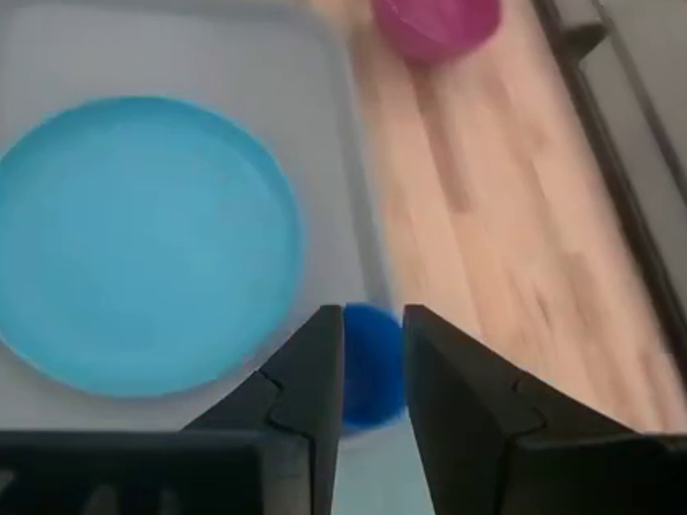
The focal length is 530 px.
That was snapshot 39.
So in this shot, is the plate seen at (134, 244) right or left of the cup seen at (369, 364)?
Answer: left
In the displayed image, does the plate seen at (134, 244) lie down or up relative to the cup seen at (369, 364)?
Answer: up
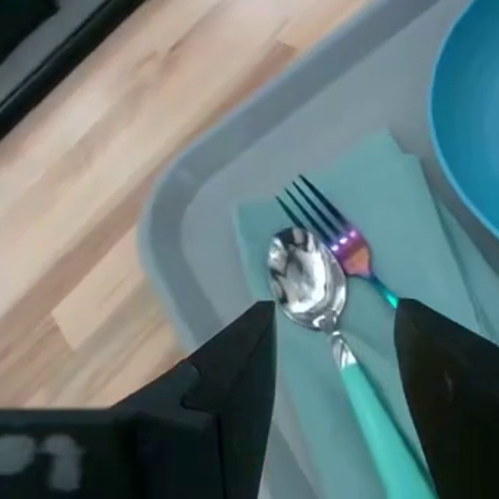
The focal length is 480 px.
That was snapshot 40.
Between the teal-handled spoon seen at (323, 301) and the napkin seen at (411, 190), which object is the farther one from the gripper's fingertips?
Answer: napkin
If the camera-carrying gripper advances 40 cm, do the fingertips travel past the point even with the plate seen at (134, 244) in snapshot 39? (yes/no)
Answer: yes
